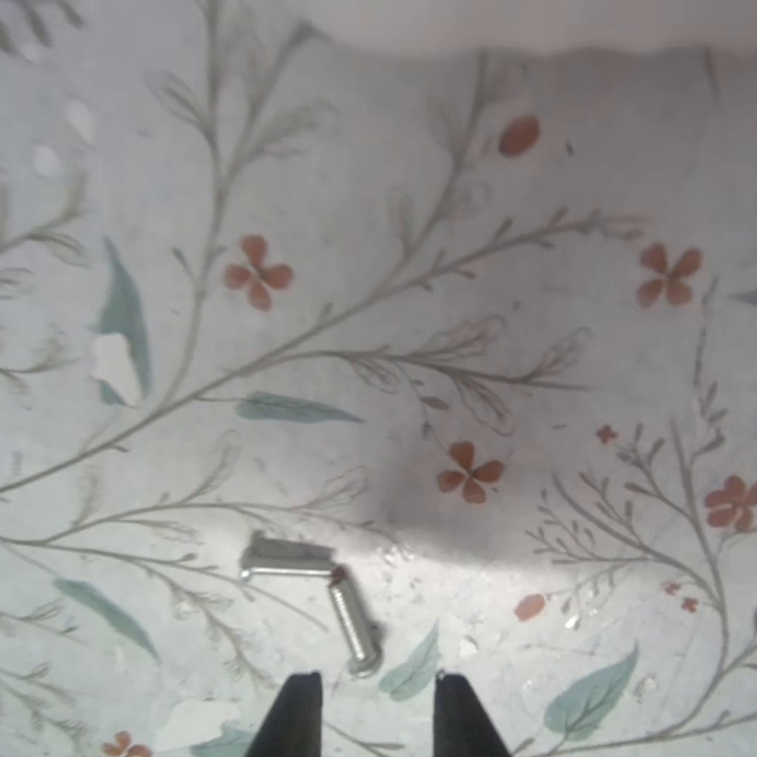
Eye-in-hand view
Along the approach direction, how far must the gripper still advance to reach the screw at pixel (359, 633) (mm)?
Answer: 31 mm.
